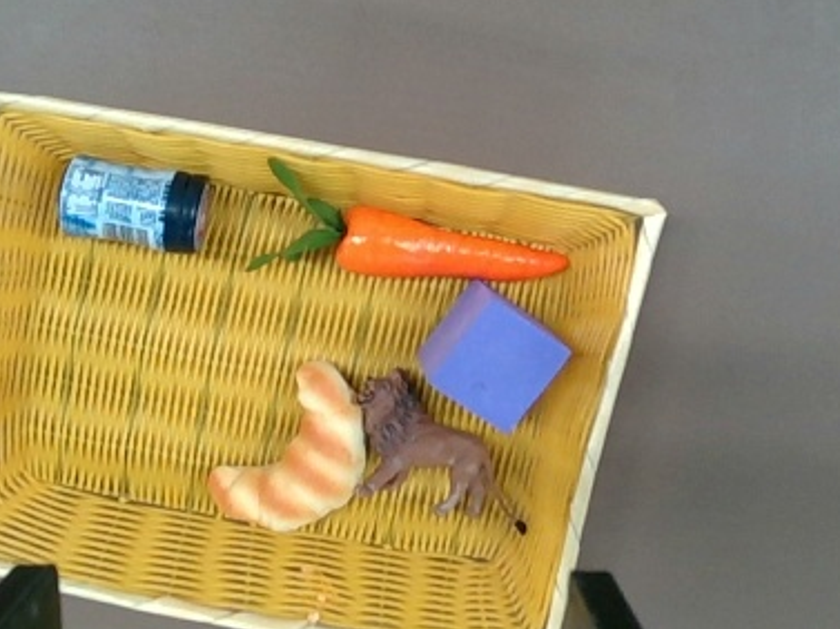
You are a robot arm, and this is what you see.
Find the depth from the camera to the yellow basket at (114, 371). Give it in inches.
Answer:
Approximately 21.9 inches.
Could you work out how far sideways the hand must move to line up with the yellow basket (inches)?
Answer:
Left: 6.2 inches.
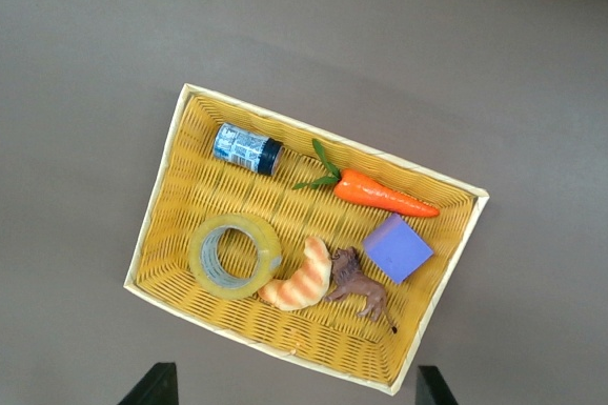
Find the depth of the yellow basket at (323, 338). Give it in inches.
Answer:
Approximately 22.4 inches.
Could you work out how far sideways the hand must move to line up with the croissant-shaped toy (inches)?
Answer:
Left: 1.2 inches.
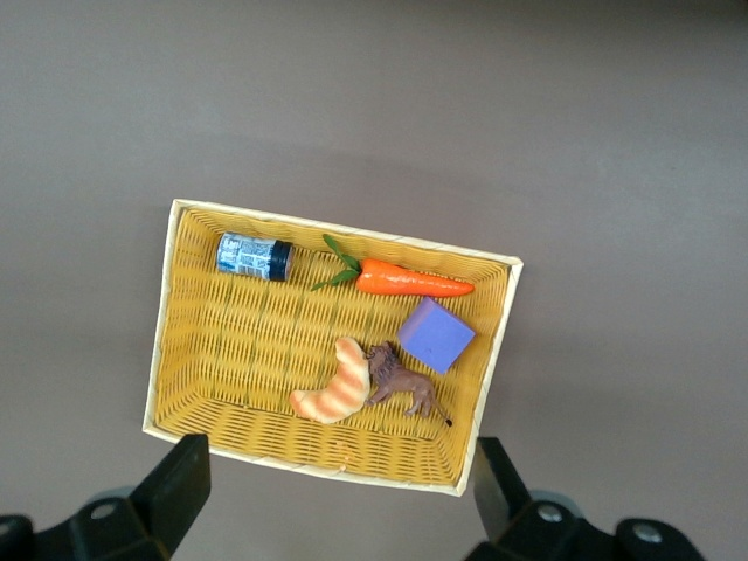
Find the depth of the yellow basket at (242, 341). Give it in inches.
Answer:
Approximately 22.5 inches.
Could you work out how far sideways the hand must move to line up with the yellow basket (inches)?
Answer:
Left: 6.1 inches.
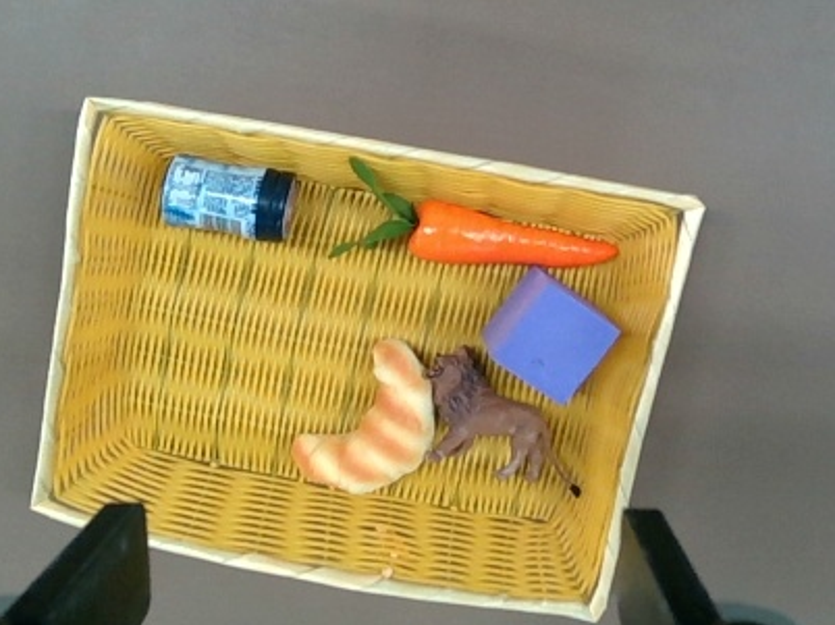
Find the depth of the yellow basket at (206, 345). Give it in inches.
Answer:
Approximately 22.6 inches.
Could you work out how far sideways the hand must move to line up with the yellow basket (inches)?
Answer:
Left: 6.1 inches.
